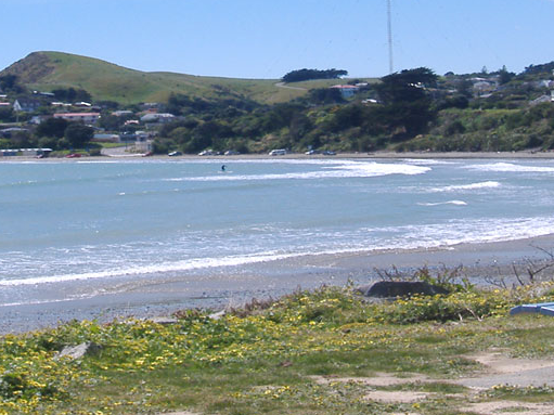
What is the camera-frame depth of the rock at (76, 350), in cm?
726.2
